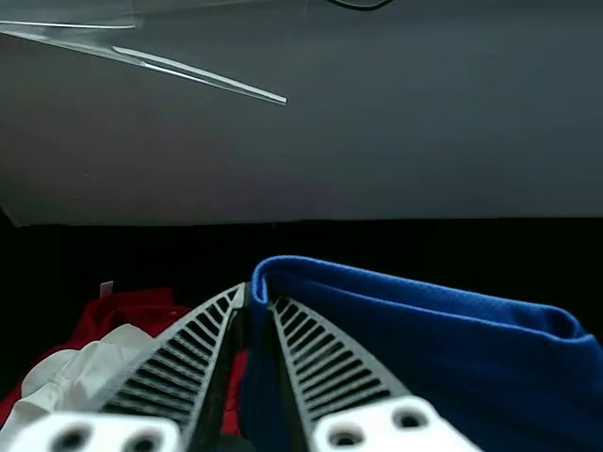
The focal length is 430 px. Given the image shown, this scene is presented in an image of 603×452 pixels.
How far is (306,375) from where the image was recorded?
0.090 meters

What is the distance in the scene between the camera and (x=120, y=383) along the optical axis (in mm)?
86

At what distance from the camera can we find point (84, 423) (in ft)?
0.234

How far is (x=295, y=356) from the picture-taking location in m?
0.096

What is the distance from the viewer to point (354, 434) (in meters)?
0.072

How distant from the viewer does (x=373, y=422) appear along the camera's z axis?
0.074 m

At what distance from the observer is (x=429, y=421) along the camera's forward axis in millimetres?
74

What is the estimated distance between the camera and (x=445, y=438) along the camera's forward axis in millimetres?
71
